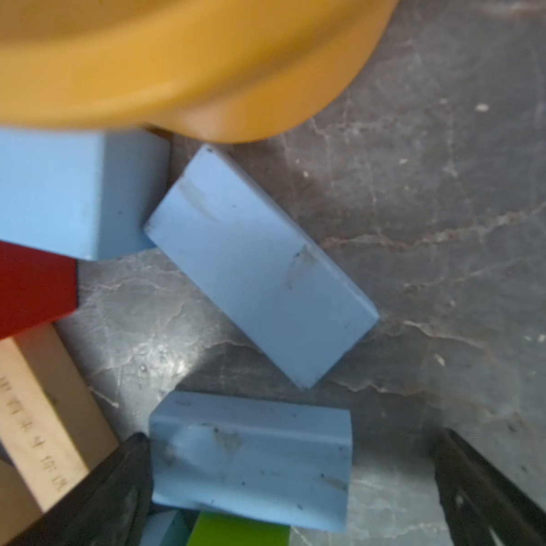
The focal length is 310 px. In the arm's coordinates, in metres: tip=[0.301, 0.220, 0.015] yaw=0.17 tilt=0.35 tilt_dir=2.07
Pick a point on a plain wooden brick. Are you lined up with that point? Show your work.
Plain wooden brick: pixel (25, 425)
Where the gripper would land: (294, 445)
Gap right in the image ≈ -0.085 m
Gap up in the image ≈ 0.005 m
Image right, in the arm's axes = (cos(yaw), sin(yaw)) = (cos(0.17), sin(0.17)) = (0.986, 0.169)
Image up, in the arm's axes = (-sin(yaw), cos(yaw)) = (-0.169, 0.986)
Move = gap right * image right + gap up * image up = -0.085 * (0.986, 0.169) + 0.005 * (-0.169, 0.986) = (-0.085, -0.009) m
Target = tip + move = (0.301, 0.220) + (-0.085, -0.009) = (0.216, 0.211) m
Distance to move = sqrt((-0.085)^2 + (-0.009)^2) = 0.085 m
Lined up (within 0.02 m)? 0.085 >= 0.02, so no
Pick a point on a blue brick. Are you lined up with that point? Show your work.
Blue brick: pixel (251, 468)
Where the gripper would land: (294, 445)
Gap right in the image ≈ -0.011 m
Gap up in the image ≈ -0.001 m
Image right, in the arm's axes = (cos(yaw), sin(yaw)) = (cos(0.17), sin(0.17)) = (0.986, 0.169)
Image up, in the arm's axes = (-sin(yaw), cos(yaw)) = (-0.169, 0.986)
Move = gap right * image right + gap up * image up = -0.011 * (0.986, 0.169) + (-0.001) * (-0.169, 0.986) = (-0.011, -0.003) m
Target = tip + move = (0.301, 0.220) + (-0.011, -0.003) = (0.290, 0.217) m
Distance to move = sqrt((-0.011)^2 + (-0.003)^2) = 0.011 m
Lined up (within 0.02 m)? 0.011 < 0.02, so yes
